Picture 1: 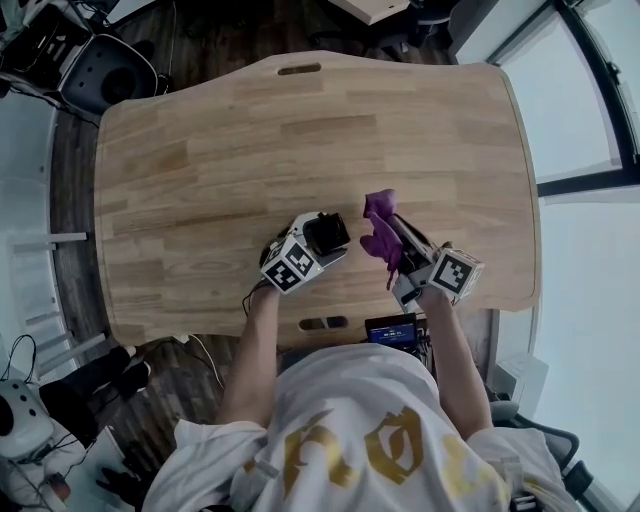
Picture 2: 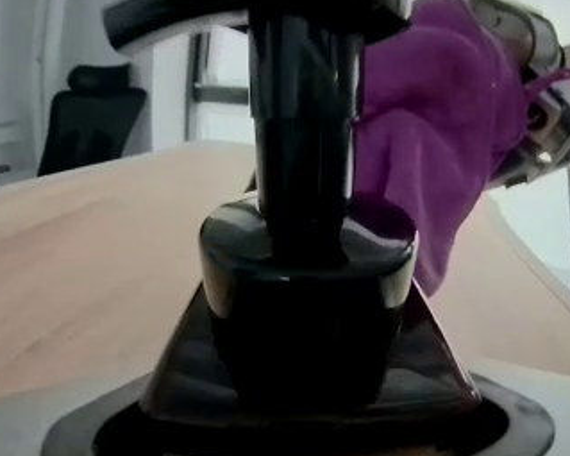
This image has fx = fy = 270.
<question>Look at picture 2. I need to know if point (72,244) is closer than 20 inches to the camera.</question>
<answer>Yes</answer>
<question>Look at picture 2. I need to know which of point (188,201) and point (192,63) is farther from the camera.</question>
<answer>point (192,63)</answer>
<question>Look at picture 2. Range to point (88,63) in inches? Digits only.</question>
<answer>45.4</answer>
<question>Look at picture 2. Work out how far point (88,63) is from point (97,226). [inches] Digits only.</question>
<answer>61.7</answer>
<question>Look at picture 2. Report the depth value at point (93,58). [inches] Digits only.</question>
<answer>44.6</answer>
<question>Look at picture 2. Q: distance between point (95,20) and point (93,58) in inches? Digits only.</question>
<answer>8.1</answer>
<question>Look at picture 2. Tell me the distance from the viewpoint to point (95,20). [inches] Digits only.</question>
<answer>41.3</answer>
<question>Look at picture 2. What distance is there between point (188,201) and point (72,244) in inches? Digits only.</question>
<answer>5.3</answer>
